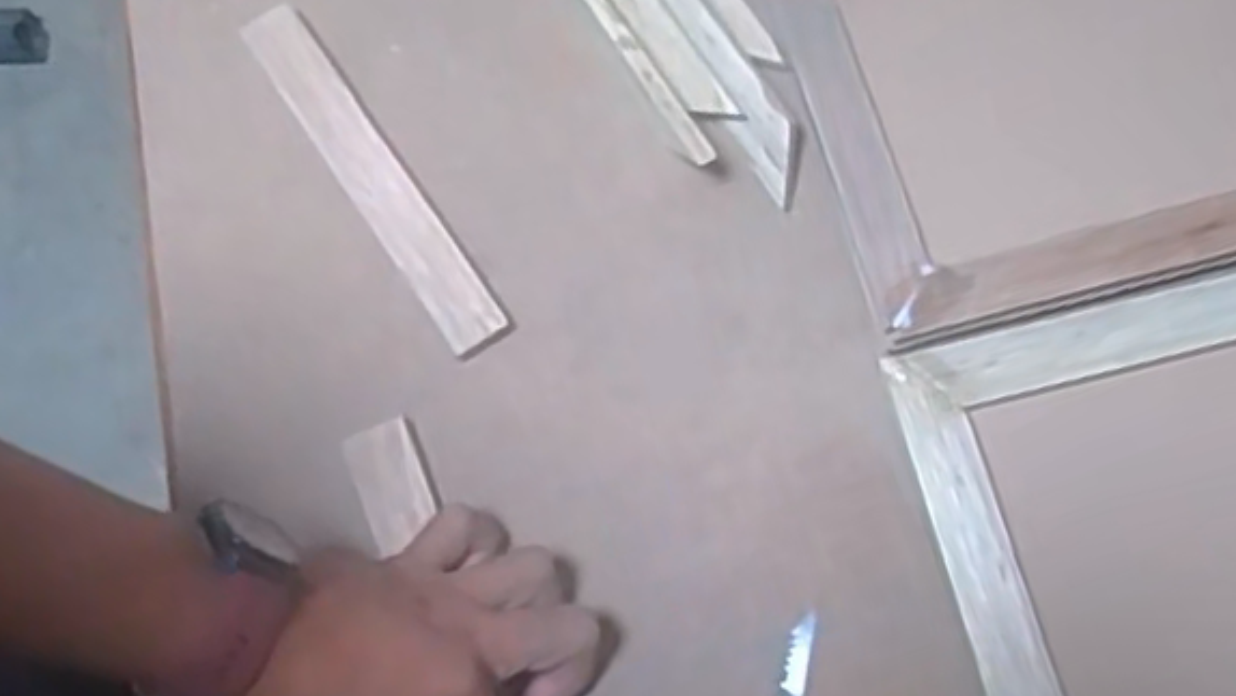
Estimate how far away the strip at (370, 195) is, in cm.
59.2
